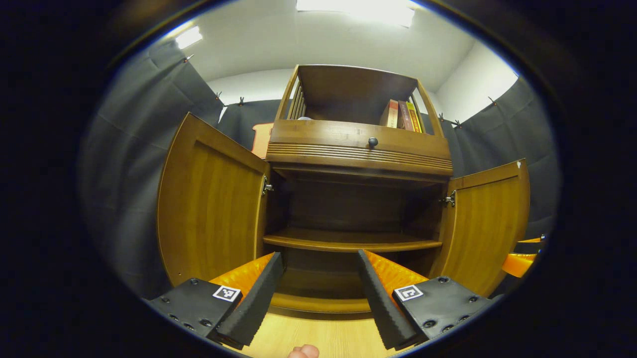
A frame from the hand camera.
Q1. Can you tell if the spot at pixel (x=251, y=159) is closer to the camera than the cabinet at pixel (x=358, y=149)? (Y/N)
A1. Y.

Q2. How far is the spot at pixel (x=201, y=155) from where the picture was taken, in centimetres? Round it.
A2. That's 19 centimetres.

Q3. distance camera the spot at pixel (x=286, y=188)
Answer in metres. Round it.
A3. It's roughly 0.64 metres from the lens.

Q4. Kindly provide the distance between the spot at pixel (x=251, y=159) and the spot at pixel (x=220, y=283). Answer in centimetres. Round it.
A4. That's roughly 31 centimetres.

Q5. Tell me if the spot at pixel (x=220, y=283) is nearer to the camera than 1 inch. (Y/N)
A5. N.

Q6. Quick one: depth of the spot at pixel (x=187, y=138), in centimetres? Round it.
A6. Close to 16 centimetres.

